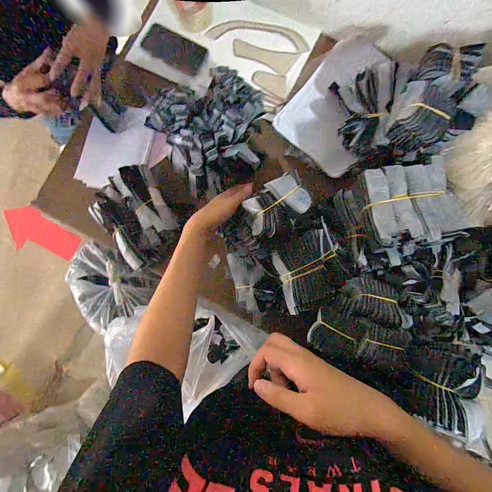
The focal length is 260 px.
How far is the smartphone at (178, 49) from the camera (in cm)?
66.7
